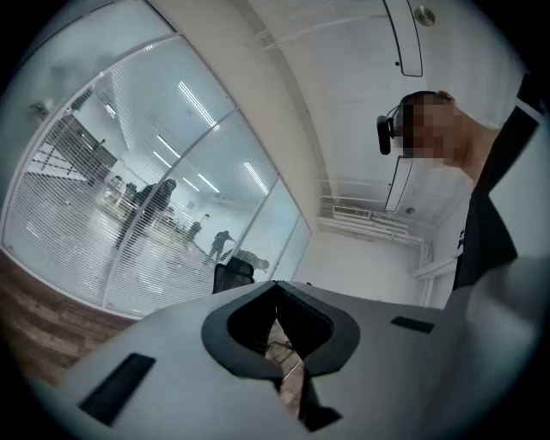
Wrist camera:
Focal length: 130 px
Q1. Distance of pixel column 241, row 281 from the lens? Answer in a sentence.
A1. That's 126 centimetres.

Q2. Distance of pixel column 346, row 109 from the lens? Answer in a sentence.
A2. That's 120 centimetres.

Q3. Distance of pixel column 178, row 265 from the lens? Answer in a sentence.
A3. That's 91 centimetres.

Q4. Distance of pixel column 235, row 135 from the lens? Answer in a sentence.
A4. That's 108 centimetres.

